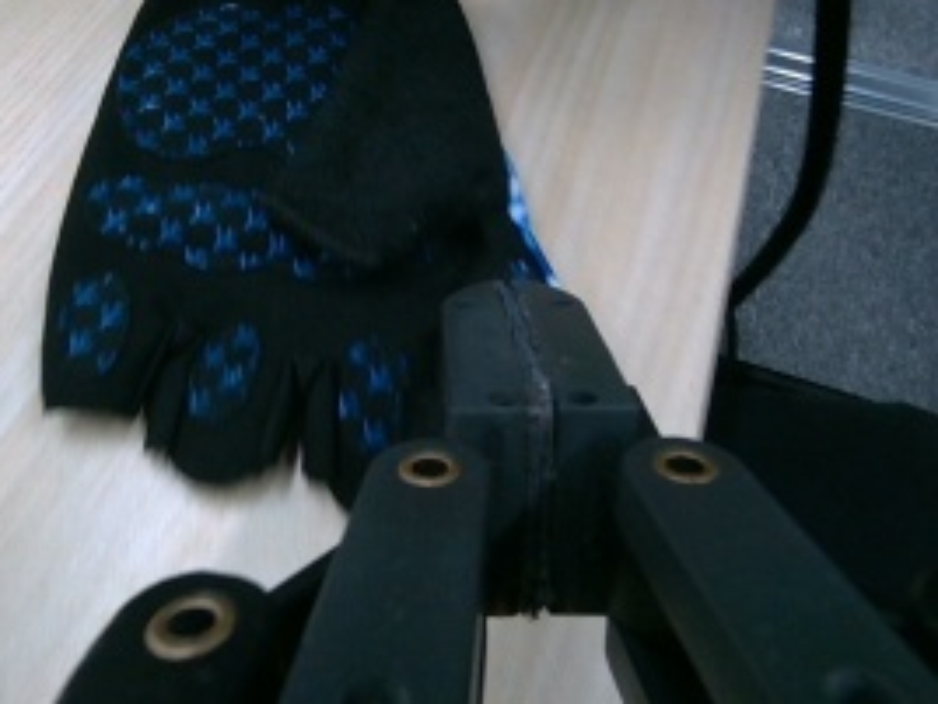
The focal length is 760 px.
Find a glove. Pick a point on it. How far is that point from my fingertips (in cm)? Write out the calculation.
Where the fingertips would meet: pixel (513, 341), depth ≈ 11.4 cm
Glove: pixel (285, 208), depth ≈ 13.8 cm
Forward = object depth − fingertip depth = 13.8 − 11.4 = 2.4 cm
Right of the fingertips ≈ -3.9 cm
Down from the fingertips ≈ -2.2 cm
Distance = √(forward² + right² + down²) = √(2.4² + (-3.9)² + (-2.2)²) = 5.1 cm
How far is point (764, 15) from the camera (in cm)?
19.3
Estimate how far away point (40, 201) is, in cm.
15.2
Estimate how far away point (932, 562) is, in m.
0.232
